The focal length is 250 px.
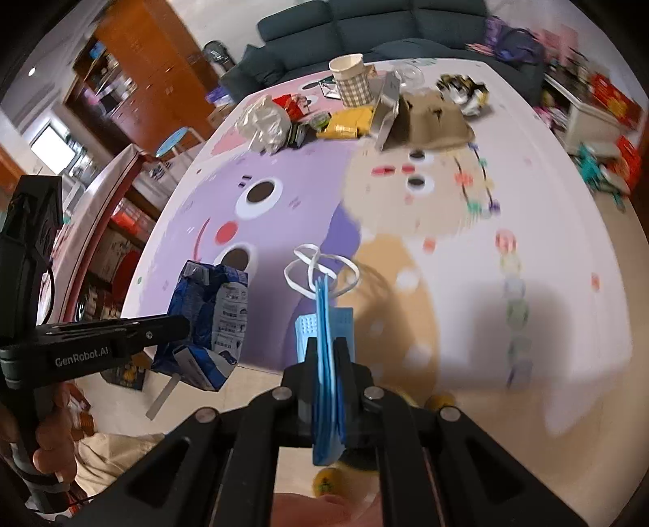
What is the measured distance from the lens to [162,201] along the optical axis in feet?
5.927

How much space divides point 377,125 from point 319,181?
9.6cm

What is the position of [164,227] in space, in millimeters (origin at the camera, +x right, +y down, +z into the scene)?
(-270, -87, 348)

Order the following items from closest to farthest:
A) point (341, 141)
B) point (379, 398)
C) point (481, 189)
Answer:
1. point (379, 398)
2. point (481, 189)
3. point (341, 141)

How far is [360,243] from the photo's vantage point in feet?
0.693

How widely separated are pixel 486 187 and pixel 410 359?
178mm

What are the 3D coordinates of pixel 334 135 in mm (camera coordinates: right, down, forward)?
(12, -188, 286)

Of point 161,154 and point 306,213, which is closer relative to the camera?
point 306,213

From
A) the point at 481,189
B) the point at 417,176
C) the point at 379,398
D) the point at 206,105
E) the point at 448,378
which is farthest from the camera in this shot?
the point at 206,105

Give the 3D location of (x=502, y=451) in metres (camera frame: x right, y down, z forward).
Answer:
(0.049, 0.048, 0.043)

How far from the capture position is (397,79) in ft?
0.773

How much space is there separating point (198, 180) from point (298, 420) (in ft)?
1.428

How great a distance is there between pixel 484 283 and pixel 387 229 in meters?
0.095

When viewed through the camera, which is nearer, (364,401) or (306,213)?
(364,401)

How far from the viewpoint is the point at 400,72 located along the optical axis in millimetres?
256

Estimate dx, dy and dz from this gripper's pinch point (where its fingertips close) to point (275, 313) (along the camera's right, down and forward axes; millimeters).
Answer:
(-44, -7, 79)

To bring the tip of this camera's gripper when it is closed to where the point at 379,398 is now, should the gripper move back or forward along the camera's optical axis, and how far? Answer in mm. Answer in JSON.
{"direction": "back", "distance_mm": 57}

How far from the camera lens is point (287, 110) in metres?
0.328

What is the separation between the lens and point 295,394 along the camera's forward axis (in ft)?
0.258

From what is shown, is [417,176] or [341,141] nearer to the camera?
[417,176]

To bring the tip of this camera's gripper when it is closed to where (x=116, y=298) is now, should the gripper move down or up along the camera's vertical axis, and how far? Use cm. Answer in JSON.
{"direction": "down", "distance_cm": 7.4}

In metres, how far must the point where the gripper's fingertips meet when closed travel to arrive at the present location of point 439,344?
0.083

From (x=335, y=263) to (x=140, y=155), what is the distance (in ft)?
4.036

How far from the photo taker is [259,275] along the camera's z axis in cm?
23.2

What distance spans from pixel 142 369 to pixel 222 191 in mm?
1366

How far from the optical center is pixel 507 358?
0.133 metres

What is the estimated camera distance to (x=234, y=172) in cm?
33.9
